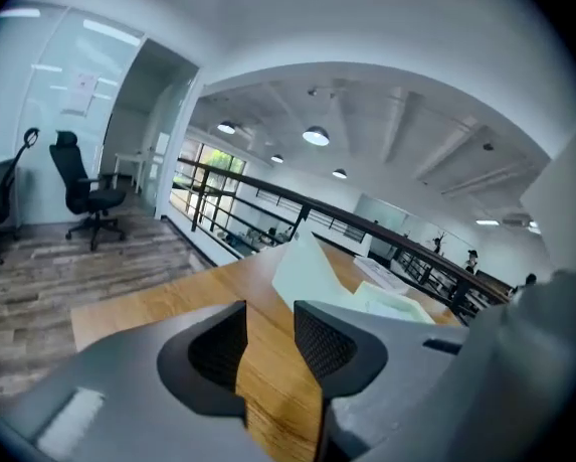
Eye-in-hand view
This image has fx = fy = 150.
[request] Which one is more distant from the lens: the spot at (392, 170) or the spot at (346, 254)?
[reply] The spot at (392, 170)
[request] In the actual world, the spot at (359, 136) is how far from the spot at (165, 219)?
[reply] 19.3 ft
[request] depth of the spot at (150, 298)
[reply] 0.6 ft
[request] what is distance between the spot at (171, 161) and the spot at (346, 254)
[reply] 8.1 ft
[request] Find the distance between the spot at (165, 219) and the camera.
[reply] 6.6 ft
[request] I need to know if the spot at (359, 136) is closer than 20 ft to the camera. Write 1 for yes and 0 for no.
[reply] 1
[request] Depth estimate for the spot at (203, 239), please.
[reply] 6.0 ft
